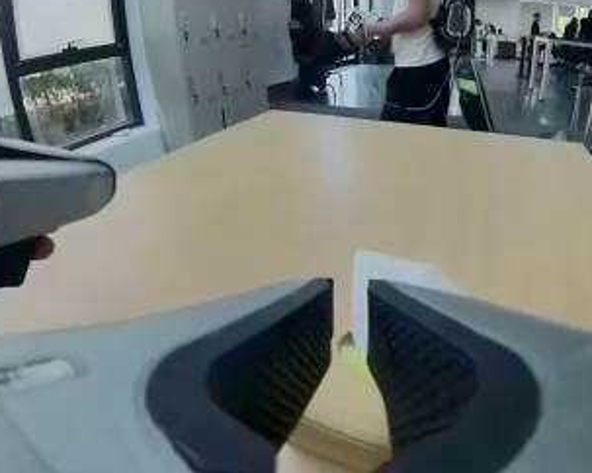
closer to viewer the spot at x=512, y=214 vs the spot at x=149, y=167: The spot at x=512, y=214.
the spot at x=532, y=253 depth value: 12.6in.
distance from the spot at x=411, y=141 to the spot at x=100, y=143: 92.7in.
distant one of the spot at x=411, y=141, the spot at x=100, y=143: The spot at x=100, y=143.
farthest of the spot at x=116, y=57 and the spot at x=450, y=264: The spot at x=116, y=57.
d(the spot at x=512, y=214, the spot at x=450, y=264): 6.4in.
